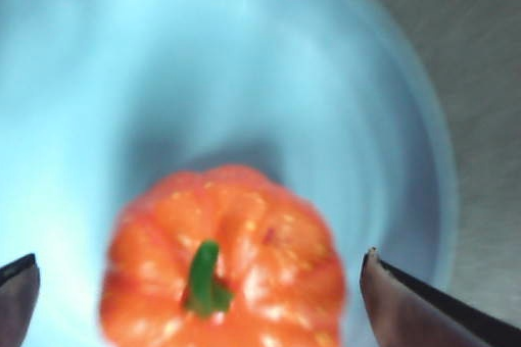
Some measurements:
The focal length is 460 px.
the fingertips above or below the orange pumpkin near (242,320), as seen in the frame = above
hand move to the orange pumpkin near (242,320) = 1.1 centimeters right, 1.3 centimeters down, 0.8 centimeters back
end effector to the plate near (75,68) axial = 6.6 centimeters
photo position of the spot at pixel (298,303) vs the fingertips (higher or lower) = lower
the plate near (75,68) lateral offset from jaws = 4.9 centimeters left
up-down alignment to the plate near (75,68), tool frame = 4.7 centimeters up
